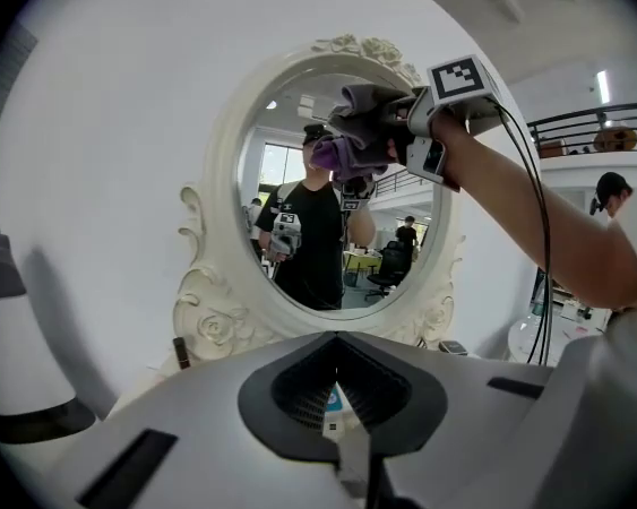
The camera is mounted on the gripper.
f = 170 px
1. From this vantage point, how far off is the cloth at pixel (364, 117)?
It's roughly 21.6 cm from the lens.
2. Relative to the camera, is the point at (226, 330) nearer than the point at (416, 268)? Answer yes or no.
Yes.
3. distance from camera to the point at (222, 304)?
26.5 cm from the camera.
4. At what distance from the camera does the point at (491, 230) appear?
The camera is 38.3 cm from the point at (491, 230).
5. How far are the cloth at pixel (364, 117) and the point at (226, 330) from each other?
About 41.6 cm apart.
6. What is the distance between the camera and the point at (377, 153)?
25.9 cm from the camera.
